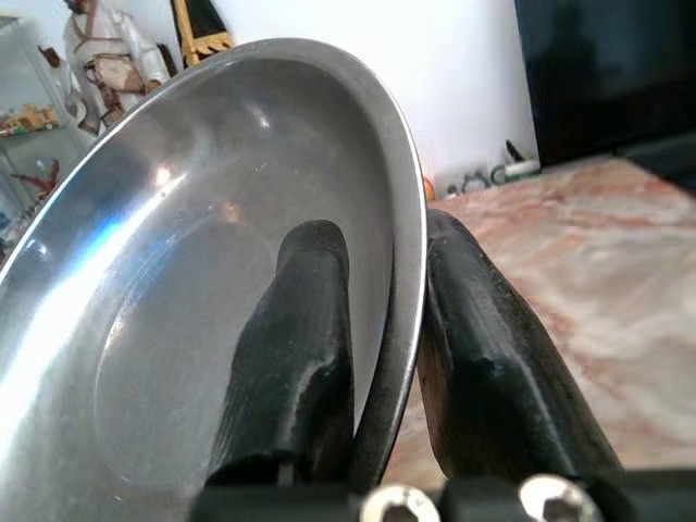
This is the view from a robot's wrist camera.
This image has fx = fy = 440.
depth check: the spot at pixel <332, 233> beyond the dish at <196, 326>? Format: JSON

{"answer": false}

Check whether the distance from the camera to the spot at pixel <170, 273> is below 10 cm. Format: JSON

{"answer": false}

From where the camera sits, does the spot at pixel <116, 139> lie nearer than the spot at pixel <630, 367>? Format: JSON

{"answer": true}

